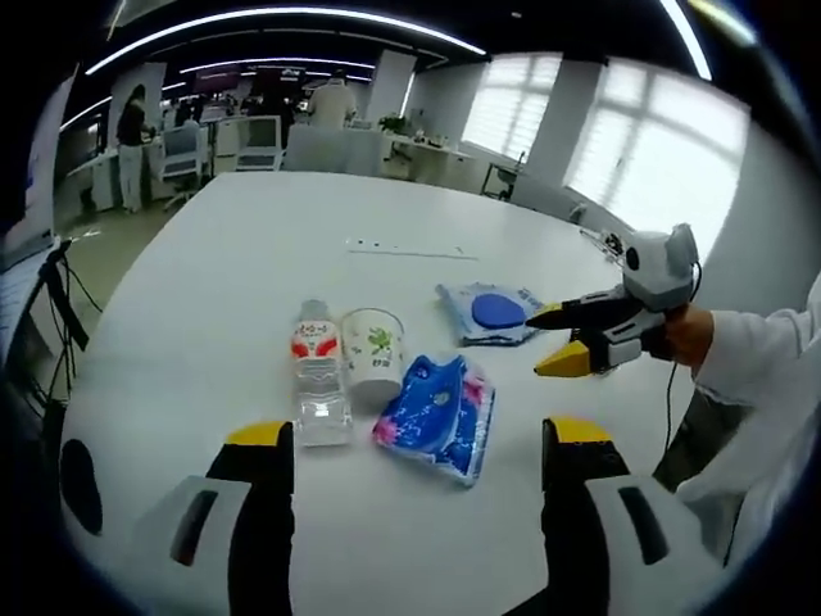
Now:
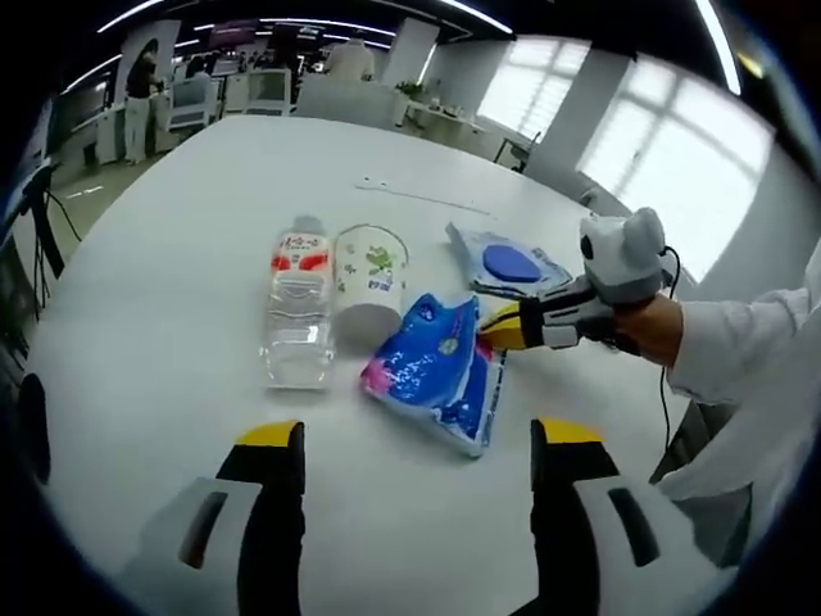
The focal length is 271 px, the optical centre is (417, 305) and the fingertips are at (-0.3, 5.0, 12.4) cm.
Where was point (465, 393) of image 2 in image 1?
[456, 436]
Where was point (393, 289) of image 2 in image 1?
[392, 364]
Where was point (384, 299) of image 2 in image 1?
[386, 374]
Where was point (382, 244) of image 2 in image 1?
[380, 325]
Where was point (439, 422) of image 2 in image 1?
[435, 464]
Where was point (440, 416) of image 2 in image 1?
[435, 460]
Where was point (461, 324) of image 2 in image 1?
[451, 378]
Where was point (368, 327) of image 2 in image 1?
[375, 396]
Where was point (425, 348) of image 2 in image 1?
[423, 402]
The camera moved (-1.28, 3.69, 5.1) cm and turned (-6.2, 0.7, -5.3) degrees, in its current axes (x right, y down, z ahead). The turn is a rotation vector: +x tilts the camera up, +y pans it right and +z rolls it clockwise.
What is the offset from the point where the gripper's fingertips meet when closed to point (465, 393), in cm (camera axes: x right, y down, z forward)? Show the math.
Same point in image 1: (456, 436)
Lens distortion: too large to triangulate
Depth by eye ≈ 20.3 cm
Right of the camera ≈ 3.7 cm
Down from the camera ≈ 6.9 cm
From the fingertips = (right, down, depth) - fingertips = (3.7, 6.9, 20.3) - (-0.3, 5.0, 12.4) = (4.0, 1.9, 7.9) cm
Between the fingers? no
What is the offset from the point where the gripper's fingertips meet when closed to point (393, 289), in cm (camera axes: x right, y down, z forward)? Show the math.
Same point in image 1: (392, 364)
Lens distortion: small
With the camera's turn undone = (392, 364) rotated by (6.2, -0.7, 5.3) degrees = (385, 331)
Shift in y = 331 - 289 = 42 px
Pixels from centre = 331 - 305 = 26 px
Depth = (focal length × move down - pixels from centre × move ahead) / shift = (271 × 3.69 - 26 × 5.1) / 42 = (999.99 - 132.6) / 42 = 867.39 / 42 = 20.7 cm
Right of the camera = (x - centre x) × depth / focal length = (393 - 417) × 20.7 / 271 = -1.8 cm
Down from the camera = (y - centre y) × depth / focal length = (289 - 305) × 20.7 / 271 = -1.2 cm
From the fingertips = (right, down, depth) - fingertips = (-1.8, -1.2, 20.7) - (-0.3, 5.0, 12.4) = (-1.5, -6.2, 8.3) cm
Between the fingers? no
